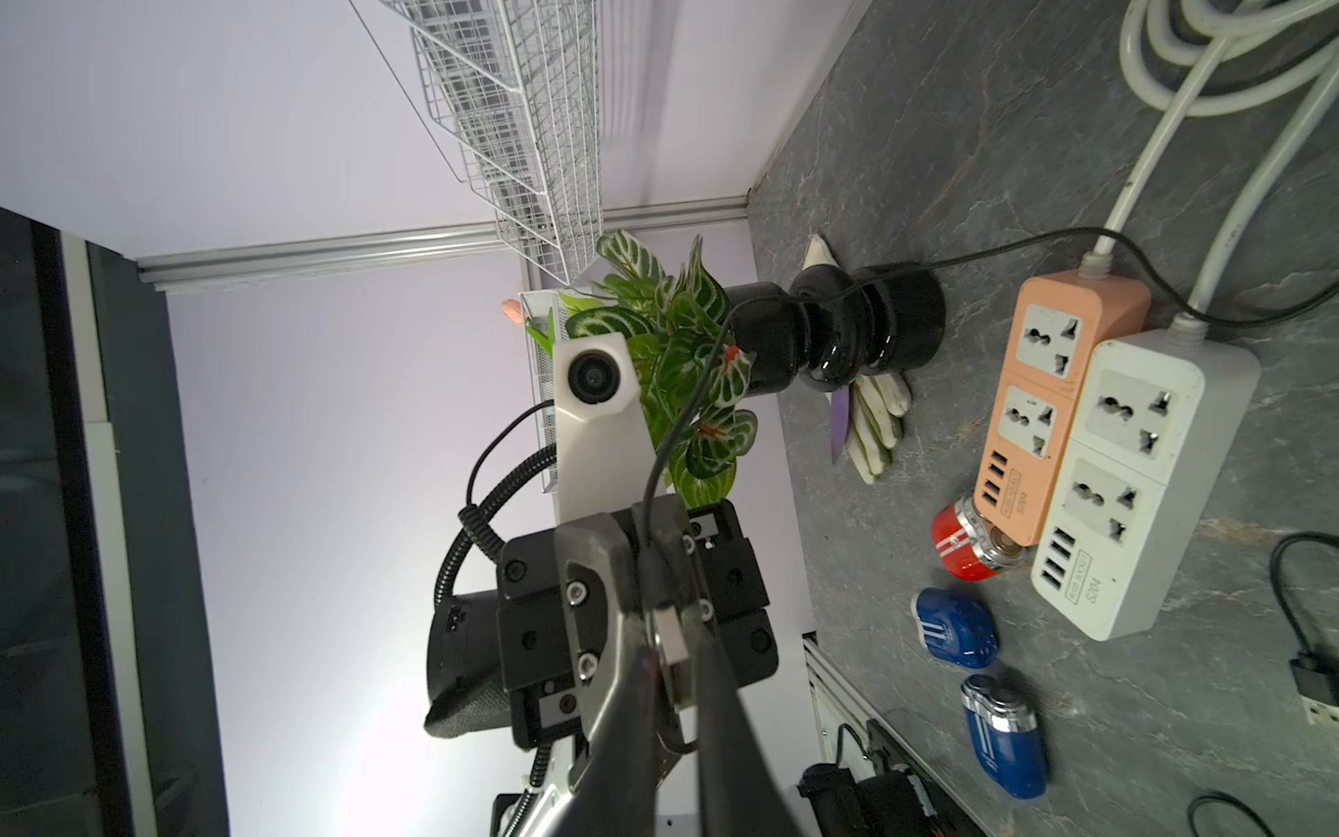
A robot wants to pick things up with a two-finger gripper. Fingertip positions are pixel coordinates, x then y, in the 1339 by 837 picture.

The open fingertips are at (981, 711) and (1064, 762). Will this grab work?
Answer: Yes

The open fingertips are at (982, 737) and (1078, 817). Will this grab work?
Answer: Yes

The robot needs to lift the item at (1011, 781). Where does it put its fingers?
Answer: [[1022, 681], [1047, 811]]

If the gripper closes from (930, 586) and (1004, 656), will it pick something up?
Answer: Yes

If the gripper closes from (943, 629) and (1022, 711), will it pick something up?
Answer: No

